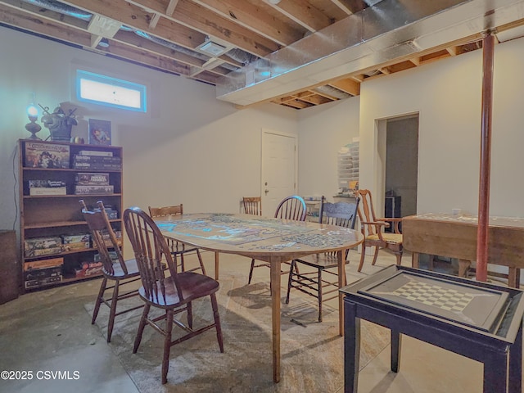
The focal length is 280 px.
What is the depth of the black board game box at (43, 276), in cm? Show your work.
Opposite edges: (24, 280), (62, 275)
Actual span ≈ 39.2 cm
Apparent span = √((62 - 24)² + (280 - 275)²) = 38 px
Depth = focal length × actual span / apparent span = 280 × 39.2 / 38 = 288.8 cm
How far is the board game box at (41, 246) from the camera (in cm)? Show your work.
Opposite edges: (23, 248), (62, 244)
Actual span ≈ 39.3 cm
Apparent span = √((62 - 23)² + (248 - 244)²) = 39 px
Depth = focal length × actual span / apparent span = 280 × 39.3 / 39 = 282.2 cm
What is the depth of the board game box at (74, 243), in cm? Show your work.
Opposite edges: (62, 243), (91, 241)
Actual span ≈ 31.8 cm
Apparent span = √((91 - 62)² + (243 - 241)²) = 29 px
Depth = focal length × actual span / apparent span = 280 × 31.8 / 29 = 307.0 cm
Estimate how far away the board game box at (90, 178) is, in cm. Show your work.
Opposite edges: (74, 178), (109, 179)
Actual span ≈ 39.5 cm
Apparent span = √((109 - 74)² + (179 - 178)²) = 35 px
Depth = focal length × actual span / apparent span = 280 × 39.5 / 35 = 316.0 cm
